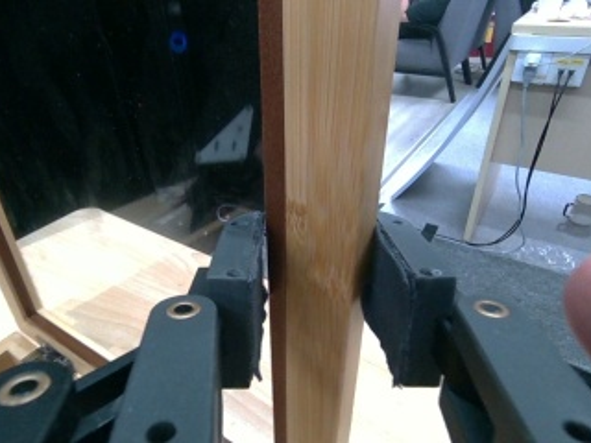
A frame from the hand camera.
Question: what depth is the surface at 532,87 at
Tell me briefly.
Answer: Roughly 3.9ft from the viewpoint.

Question: Is the surface at 414,100 further back in the scene than the surface at 427,383? Write 1 for yes and 0 for no.
Answer: 1

Question: Which of the surface at 532,218 and the surface at 416,104 is at the greater distance from the camera? Answer in a sentence.
Answer: I'd go with the surface at 416,104.

Question: How much extra depth does the surface at 416,96 have over the surface at 427,143? Answer in a sentence.
Answer: It's 2.8ft farther away.

Question: In the actual world, the surface at 532,87 is how far from the surface at 416,96? Tell me briefly.
Answer: 6.7ft

